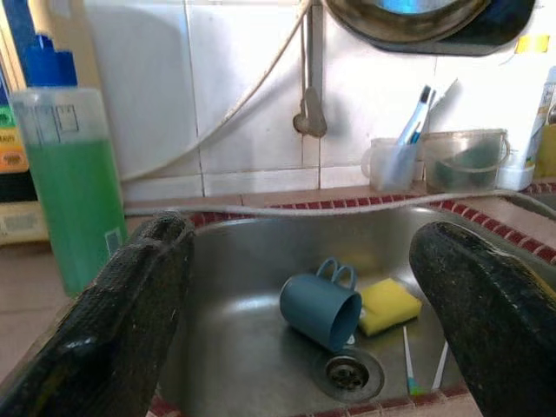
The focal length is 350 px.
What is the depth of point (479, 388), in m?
0.075
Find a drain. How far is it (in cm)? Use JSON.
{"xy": [351, 372], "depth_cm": 42.7}
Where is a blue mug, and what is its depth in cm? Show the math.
Pixel: (321, 306)
Endpoints: (291, 277), (358, 321)
Size in pixels = sqrt((358 - 291)^2 + (321 - 277)^2) = 80 px
Real size ≈ 10.9 cm
Distance from the camera = focal length * real size / size in pixels = 350 * 10.9 / 80 = 47.7 cm
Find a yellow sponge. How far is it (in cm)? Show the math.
Pixel: (389, 304)
Endpoints: (377, 282), (395, 325)
Size in pixels = sqrt((395 - 377)^2 + (325 - 282)^2) = 47 px
Real size ≈ 6.9 cm
Distance from the camera = focal length * real size / size in pixels = 350 * 6.9 / 47 = 51.4 cm
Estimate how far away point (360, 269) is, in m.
0.550
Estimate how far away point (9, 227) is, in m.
0.347
